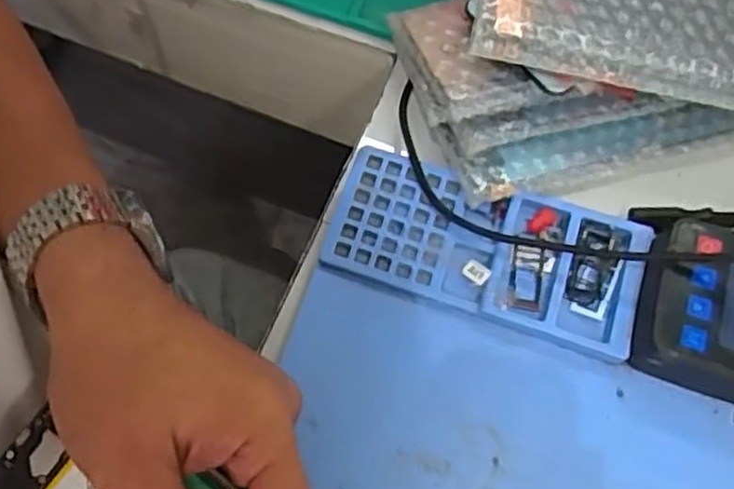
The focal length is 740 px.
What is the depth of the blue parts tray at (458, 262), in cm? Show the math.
Edge pixels: (335, 197), (638, 298)
Real size ≈ 15.7 cm
Apparent size = √((638 − 335)² + (298 − 197)²) = 319 px
Depth = focal length × real size ÷ apparent size = 740 × 15.7 ÷ 319 = 36.4 cm
